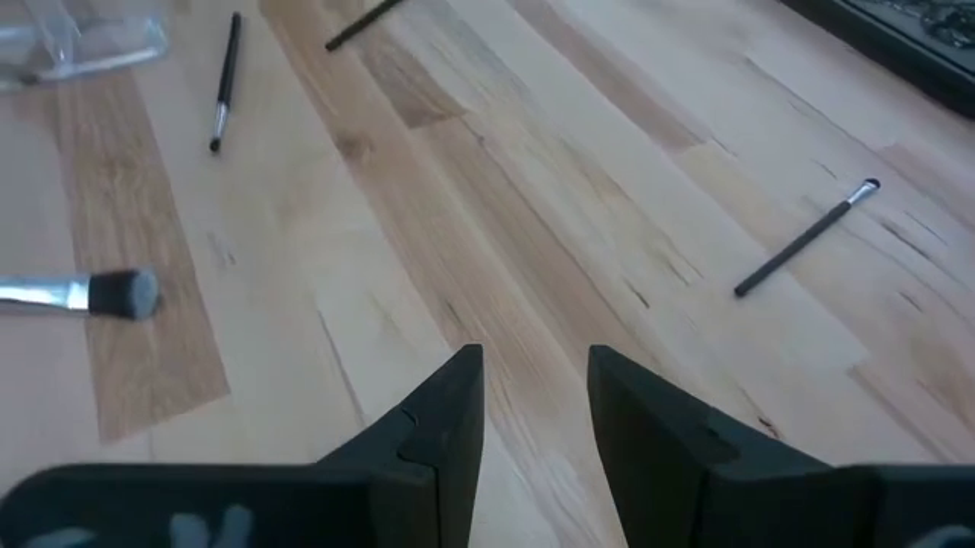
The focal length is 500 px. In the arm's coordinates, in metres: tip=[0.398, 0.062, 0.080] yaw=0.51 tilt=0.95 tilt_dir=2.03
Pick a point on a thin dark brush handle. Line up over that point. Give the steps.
Thin dark brush handle: pixel (838, 212)
Where the gripper would land: (497, 465)
Gap right in the image ≈ 0.195 m
Gap up in the image ≈ 0.140 m
Image right, in the arm's axes = (cos(yaw), sin(yaw)) = (cos(0.51), sin(0.51)) = (0.873, 0.488)
Image up, in the arm's axes = (-sin(yaw), cos(yaw)) = (-0.488, 0.873)
Move = gap right · image right + gap up · image up = 0.195 · (0.873, 0.488) + 0.140 · (-0.488, 0.873) = (0.102, 0.217) m
New position = tip + move = (0.398, 0.062) + (0.102, 0.217) = (0.500, 0.279) m
Length of the move = √(0.102² + 0.217²) = 0.240 m
Lined up before the move (within 0.02 m)? 0.240 ≥ 0.02, so no
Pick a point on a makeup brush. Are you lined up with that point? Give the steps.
Makeup brush: pixel (113, 294)
Where the gripper would land: (497, 465)
Gap right in the image ≈ -0.162 m
Gap up in the image ≈ 0.062 m
Image right, in the arm's axes = (cos(yaw), sin(yaw)) = (cos(0.51), sin(0.51)) = (0.873, 0.488)
Image up, in the arm's axes = (-sin(yaw), cos(yaw)) = (-0.488, 0.873)
Move = gap right · image right + gap up · image up = -0.162 · (0.873, 0.488) + 0.062 · (-0.488, 0.873) = (-0.172, -0.025) m
New position = tip + move = (0.398, 0.062) + (-0.172, -0.025) = (0.226, 0.037) m
Length of the move = √((-0.172)² + (-0.025)²) = 0.174 m
Lined up (within 0.02 m)? 0.174 ≥ 0.02, so no
